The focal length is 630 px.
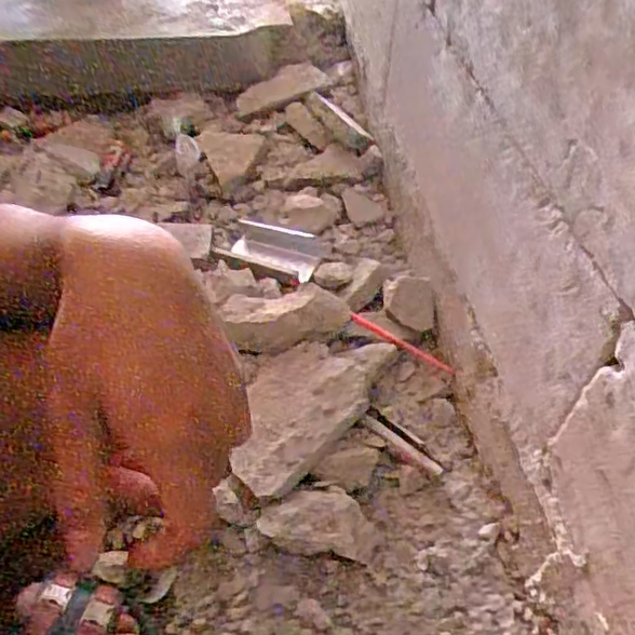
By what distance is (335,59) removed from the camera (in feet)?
3.78

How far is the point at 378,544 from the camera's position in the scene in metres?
0.68

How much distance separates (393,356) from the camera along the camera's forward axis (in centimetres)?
81.7

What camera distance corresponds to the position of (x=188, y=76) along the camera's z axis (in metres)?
1.15

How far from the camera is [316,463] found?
0.69m

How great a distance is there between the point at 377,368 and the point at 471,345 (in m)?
0.14

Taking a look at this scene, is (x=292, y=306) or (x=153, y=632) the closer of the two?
(x=153, y=632)

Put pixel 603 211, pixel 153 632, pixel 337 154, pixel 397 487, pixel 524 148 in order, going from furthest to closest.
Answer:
pixel 337 154 → pixel 397 487 → pixel 153 632 → pixel 524 148 → pixel 603 211

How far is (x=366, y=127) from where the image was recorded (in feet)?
3.36

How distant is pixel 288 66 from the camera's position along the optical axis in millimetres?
1120

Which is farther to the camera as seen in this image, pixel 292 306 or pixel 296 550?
pixel 292 306

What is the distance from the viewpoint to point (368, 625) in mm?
635

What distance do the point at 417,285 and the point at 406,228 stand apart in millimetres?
120

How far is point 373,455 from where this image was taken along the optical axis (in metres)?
0.73

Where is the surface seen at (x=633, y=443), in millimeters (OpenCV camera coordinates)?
(216, 86, 428)

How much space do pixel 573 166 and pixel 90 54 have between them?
2.933 feet

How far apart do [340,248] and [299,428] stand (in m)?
0.34

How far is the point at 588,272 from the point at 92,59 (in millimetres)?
939

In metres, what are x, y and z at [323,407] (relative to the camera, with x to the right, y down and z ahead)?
(0.007, 0.102, 0.708)

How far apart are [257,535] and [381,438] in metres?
0.18

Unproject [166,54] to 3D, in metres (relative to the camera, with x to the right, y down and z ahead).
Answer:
(-0.270, -0.471, 1.122)

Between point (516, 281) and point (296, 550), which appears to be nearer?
point (516, 281)

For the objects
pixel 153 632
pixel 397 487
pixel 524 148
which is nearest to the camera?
pixel 524 148
